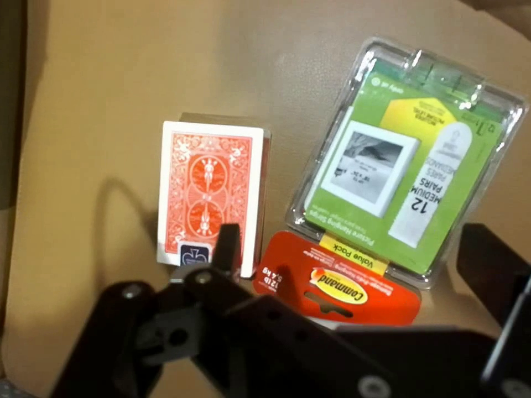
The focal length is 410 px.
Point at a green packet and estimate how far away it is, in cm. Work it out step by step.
Location: (405, 159)
Opposite edges: (360, 251), (452, 63)
Size in pixels = sqrt((452 - 360)^2 + (251 - 63)^2) = 209 px
Actual size: about 12.3 cm
Distance from the camera = focal length * actual size / size in pixels = 410 * 12.3 / 209 = 24.1 cm
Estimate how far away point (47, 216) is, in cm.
34.9
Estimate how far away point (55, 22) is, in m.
0.319
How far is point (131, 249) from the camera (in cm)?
32.5
